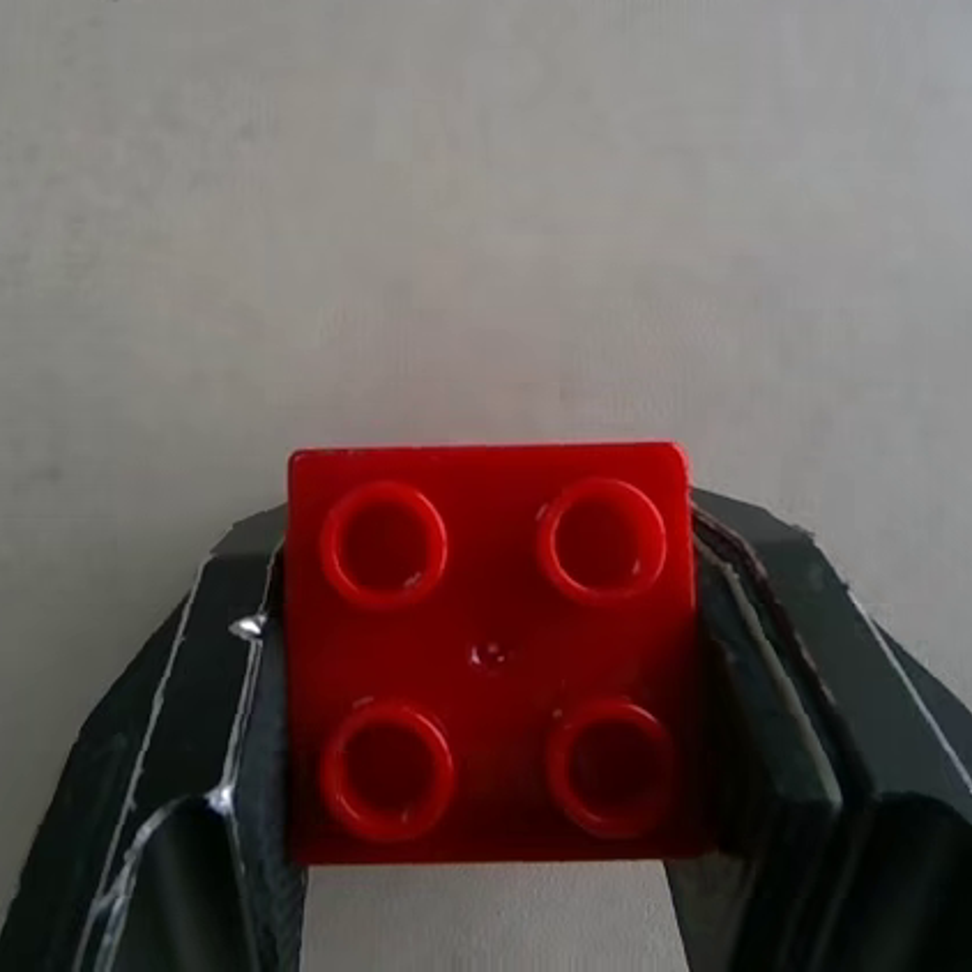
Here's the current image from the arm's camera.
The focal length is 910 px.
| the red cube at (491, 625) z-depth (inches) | 2.8 |
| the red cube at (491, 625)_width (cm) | 3.2 |
